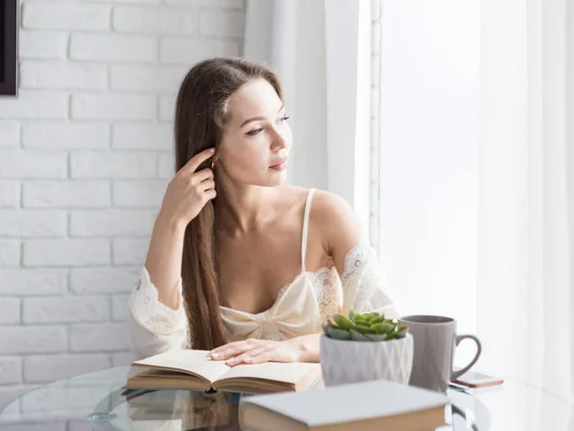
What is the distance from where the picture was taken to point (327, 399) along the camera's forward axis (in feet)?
2.68

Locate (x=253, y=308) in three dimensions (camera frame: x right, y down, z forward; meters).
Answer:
(-0.07, 0.20, 1.71)

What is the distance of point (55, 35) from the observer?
2.44 metres

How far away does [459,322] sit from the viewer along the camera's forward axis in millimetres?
1797

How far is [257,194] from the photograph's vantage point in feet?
6.00

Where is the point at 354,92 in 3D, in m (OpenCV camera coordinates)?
(0.18, -0.32, 2.08)

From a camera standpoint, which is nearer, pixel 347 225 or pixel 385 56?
pixel 347 225

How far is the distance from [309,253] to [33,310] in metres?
1.10

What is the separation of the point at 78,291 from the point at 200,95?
3.35 ft

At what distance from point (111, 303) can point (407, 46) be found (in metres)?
1.20

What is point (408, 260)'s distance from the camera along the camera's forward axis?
1993mm

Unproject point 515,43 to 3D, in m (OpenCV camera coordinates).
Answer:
(0.36, -0.27, 1.26)

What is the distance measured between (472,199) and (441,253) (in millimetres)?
152

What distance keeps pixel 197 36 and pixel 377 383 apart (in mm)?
1851

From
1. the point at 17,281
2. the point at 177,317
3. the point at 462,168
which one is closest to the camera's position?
the point at 177,317

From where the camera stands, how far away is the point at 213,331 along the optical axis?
1.62 m

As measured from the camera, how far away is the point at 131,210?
248 cm

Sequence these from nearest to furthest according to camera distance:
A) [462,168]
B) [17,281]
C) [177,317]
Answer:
[177,317] → [462,168] → [17,281]

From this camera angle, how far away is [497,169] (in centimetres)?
128

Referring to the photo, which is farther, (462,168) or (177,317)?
(462,168)

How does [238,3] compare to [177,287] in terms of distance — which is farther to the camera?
[238,3]

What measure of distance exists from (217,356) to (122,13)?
1.54 metres

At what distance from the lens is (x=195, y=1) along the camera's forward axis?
2521 millimetres
